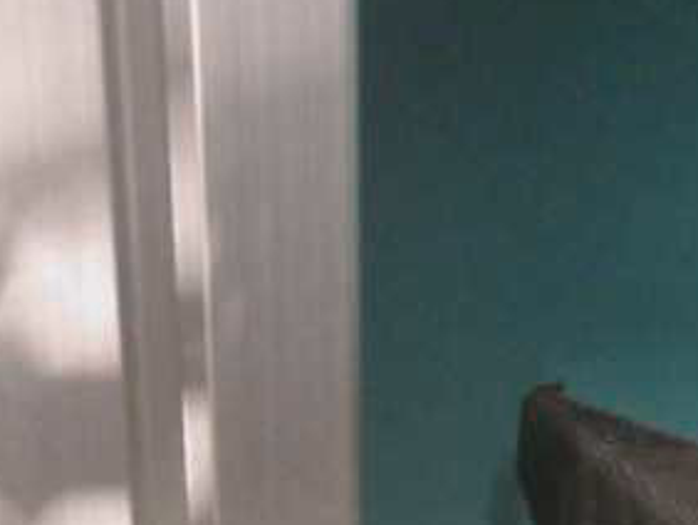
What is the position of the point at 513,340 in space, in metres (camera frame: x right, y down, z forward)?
(0.019, 0.009, 0.188)

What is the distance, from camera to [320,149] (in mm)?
115

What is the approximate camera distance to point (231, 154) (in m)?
0.114

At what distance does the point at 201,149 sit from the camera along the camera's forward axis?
114 mm

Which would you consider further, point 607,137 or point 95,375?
point 607,137

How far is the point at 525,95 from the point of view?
0.181 metres

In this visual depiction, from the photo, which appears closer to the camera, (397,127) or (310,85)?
(310,85)

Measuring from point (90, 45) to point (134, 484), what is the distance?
0.034m

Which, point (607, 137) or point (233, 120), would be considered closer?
point (233, 120)

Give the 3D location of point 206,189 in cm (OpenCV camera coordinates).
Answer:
(-1.0, -0.5, 11.4)

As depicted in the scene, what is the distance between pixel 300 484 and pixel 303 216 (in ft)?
0.069

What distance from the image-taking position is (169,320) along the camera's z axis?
12.5 centimetres

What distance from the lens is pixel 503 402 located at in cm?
19.0

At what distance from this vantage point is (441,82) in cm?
17.9

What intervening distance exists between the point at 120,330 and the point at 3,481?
0.59 inches

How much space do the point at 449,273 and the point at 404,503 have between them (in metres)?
0.029

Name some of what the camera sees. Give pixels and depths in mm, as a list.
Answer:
- metal rail [134,432]: 121 mm

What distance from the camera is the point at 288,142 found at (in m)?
0.115
